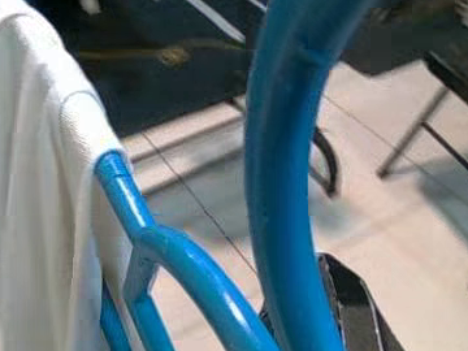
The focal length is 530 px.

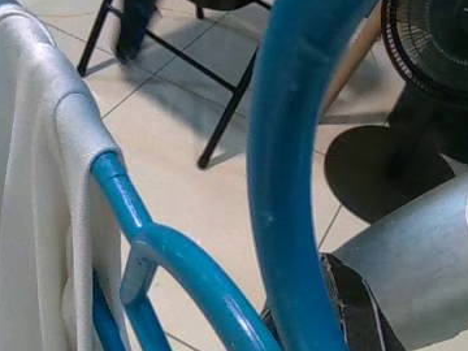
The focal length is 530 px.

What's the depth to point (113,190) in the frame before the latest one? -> 0.141 m.
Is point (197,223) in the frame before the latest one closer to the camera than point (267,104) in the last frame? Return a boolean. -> False
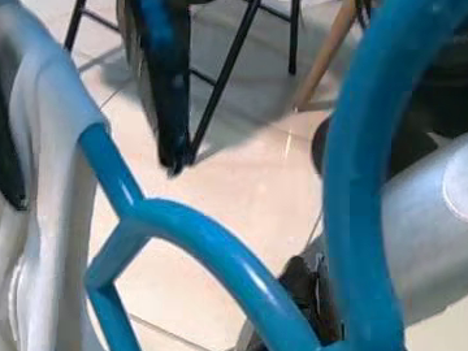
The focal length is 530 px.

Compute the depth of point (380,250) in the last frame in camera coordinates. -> 0.059 m.
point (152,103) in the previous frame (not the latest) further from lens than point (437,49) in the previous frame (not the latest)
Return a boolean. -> True
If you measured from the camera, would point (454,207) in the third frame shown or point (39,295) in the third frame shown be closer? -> Point (39,295) in the third frame shown.
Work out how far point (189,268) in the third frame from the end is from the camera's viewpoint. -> 0.089 m.
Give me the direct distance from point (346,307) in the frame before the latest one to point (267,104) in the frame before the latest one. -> 0.043 m.
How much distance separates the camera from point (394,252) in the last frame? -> 0.295 m.
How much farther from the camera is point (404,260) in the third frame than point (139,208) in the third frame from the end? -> 0.156 m.
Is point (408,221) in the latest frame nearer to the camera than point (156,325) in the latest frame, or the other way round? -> Point (408,221) in the latest frame.
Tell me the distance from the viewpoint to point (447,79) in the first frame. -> 0.933 m.
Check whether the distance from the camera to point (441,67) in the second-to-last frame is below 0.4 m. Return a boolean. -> False
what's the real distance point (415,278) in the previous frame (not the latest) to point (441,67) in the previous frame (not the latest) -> 0.695 m.
